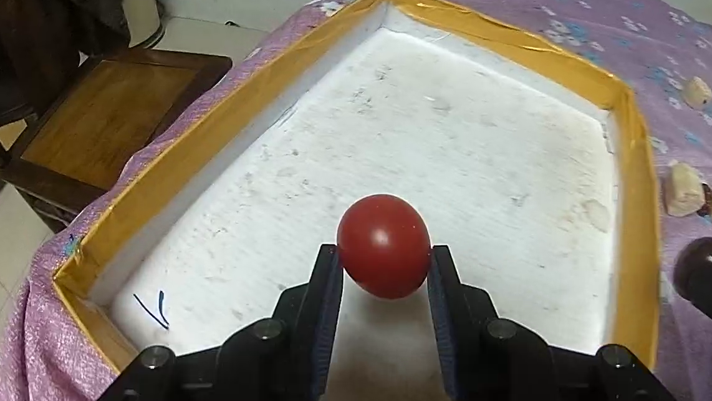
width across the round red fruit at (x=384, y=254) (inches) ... 1.1
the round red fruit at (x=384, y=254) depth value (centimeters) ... 10.4
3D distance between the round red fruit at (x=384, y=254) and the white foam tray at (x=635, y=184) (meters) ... 0.186
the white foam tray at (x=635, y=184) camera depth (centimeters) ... 20.3
